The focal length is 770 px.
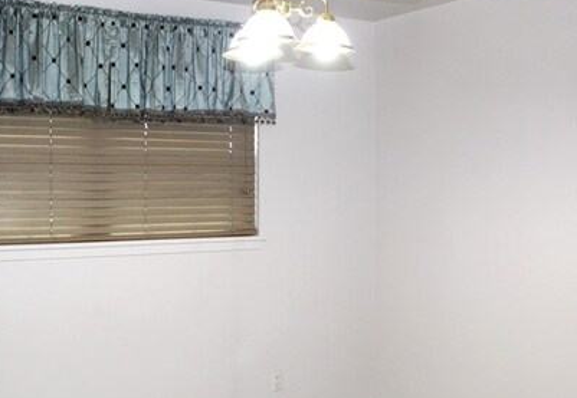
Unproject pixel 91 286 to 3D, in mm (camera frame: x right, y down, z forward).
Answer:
(-1058, 472, 4075)

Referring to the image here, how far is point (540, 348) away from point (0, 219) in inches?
113

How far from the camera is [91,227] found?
13.5 feet

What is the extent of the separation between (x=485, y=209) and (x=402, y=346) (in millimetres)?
1074

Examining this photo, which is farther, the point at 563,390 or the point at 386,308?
the point at 386,308

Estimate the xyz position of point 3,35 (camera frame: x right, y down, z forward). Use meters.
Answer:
(-1.41, -0.81, 3.72)

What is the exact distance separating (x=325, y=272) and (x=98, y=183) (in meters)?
1.58

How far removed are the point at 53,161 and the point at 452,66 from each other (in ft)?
7.65

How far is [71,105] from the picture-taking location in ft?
12.8

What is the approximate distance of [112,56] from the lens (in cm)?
404

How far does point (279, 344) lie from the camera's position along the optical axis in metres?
4.71

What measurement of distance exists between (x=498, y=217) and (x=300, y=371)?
1520mm

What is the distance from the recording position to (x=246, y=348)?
459 centimetres

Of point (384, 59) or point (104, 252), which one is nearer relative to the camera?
point (104, 252)

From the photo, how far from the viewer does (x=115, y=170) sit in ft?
13.7

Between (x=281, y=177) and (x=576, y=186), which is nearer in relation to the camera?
(x=576, y=186)

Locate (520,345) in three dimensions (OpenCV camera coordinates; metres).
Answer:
(1.22, 0.78, 4.22)

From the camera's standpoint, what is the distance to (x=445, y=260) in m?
4.63

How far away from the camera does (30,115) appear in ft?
12.8

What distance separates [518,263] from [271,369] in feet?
5.13

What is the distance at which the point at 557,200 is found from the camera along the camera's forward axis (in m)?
4.05
